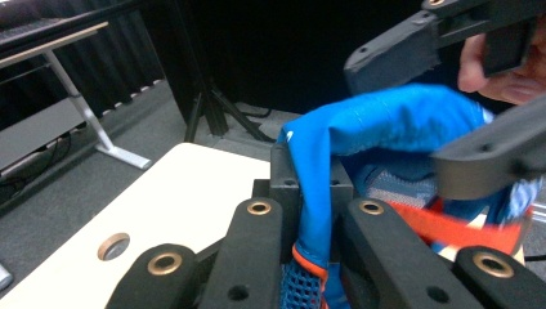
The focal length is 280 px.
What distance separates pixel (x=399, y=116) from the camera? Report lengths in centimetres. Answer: 10.2 centimeters.
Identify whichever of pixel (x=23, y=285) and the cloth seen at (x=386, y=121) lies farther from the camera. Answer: Pixel (x=23, y=285).
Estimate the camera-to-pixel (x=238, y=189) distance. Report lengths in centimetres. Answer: 48.5 centimeters.
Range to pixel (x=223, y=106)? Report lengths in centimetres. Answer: 153.9 centimeters.
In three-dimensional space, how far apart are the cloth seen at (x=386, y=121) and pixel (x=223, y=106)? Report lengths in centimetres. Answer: 149.3 centimeters.
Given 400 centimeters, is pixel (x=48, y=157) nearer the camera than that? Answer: Yep.
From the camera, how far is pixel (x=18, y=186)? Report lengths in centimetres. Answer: 159.0 centimeters.
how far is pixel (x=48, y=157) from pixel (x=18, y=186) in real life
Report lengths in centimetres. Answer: 24.9 centimeters.
